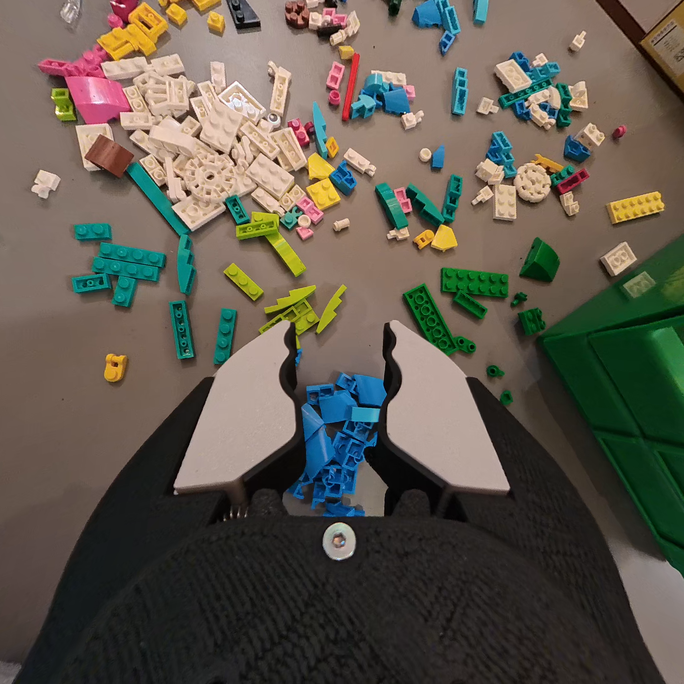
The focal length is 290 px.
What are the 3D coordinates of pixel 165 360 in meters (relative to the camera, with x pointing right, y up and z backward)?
(-0.098, -0.010, -0.160)

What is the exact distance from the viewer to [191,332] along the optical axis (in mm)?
163

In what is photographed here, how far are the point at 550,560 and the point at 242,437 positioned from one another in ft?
0.221

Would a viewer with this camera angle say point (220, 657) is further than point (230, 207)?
No

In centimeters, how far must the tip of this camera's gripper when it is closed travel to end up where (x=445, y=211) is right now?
11.8

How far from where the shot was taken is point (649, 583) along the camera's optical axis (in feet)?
0.652

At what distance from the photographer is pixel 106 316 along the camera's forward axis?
0.157 metres

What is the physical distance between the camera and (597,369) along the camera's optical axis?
14.9 cm

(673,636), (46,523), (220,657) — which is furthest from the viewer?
(673,636)

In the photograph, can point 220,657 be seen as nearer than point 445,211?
Yes

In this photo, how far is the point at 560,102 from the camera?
21.3cm

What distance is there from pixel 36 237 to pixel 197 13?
168 mm

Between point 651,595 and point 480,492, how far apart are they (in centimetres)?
27.0

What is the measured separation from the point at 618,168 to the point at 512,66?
114 mm

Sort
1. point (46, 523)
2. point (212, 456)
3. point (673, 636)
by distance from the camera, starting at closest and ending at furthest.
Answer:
1. point (212, 456)
2. point (46, 523)
3. point (673, 636)

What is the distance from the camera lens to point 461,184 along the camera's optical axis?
0.635ft

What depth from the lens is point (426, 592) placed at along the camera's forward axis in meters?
0.044

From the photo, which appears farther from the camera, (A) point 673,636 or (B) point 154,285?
(A) point 673,636

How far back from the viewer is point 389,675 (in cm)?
3.7

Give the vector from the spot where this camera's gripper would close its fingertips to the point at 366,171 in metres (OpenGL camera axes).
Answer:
(0.016, 0.103, -0.042)

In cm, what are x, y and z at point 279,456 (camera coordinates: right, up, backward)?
(-1.5, -2.7, -6.8)

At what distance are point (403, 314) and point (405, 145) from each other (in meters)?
0.116

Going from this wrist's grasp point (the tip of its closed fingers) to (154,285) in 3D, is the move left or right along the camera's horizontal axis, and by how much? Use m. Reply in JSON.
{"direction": "left", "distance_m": 0.105}

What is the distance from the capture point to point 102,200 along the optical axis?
16.1cm

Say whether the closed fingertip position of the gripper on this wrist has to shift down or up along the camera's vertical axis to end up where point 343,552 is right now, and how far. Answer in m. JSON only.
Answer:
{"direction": "down", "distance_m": 0.046}

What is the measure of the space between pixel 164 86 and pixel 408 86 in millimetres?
151

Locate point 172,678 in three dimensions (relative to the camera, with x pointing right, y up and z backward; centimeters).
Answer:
(-2.2, -4.3, -3.7)
